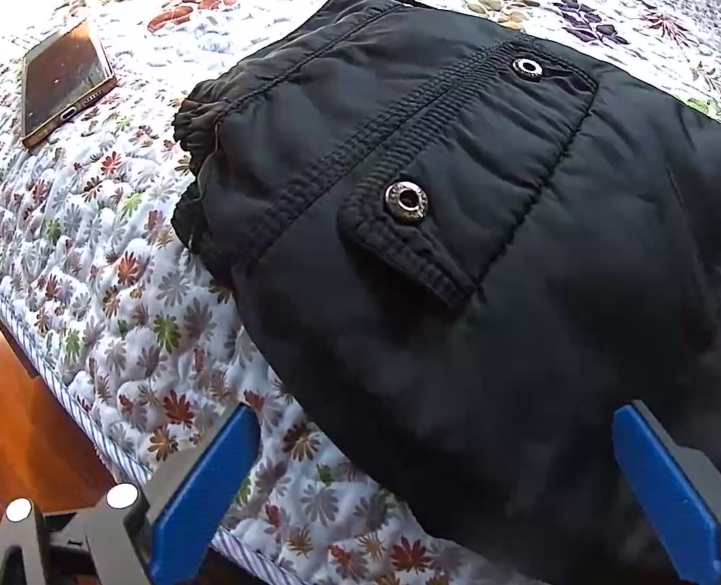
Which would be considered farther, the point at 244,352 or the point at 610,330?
the point at 244,352

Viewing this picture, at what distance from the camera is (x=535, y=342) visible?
0.104m

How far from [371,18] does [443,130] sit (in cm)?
8.1

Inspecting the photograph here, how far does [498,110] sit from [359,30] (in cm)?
7.1

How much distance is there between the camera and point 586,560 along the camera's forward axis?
0.094m

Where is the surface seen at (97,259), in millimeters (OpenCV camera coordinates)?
(-122, -14, 172)

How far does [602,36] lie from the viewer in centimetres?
26.3

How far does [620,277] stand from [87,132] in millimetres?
264

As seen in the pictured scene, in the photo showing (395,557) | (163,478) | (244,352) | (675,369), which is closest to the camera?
(163,478)

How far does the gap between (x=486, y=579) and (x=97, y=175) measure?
0.806ft

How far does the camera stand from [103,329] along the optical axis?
0.163m

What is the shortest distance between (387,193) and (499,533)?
0.318ft

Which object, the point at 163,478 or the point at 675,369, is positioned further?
the point at 675,369

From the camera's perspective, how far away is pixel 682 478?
0.209ft

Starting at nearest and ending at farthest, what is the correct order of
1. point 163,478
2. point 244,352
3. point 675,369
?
1. point 163,478
2. point 675,369
3. point 244,352

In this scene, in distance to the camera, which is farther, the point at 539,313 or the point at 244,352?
the point at 244,352

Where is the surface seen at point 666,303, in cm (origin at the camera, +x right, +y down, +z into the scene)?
(9.3, 0.4, 10.9)

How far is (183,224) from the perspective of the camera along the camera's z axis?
15.1 centimetres

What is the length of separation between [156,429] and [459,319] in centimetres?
12.4

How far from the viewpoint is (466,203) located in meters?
0.113

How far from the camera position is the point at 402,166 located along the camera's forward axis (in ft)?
0.378

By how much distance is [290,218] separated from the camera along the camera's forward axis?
111 millimetres

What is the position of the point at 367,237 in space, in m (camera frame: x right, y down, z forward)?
(0.002, -0.014, 0.107)
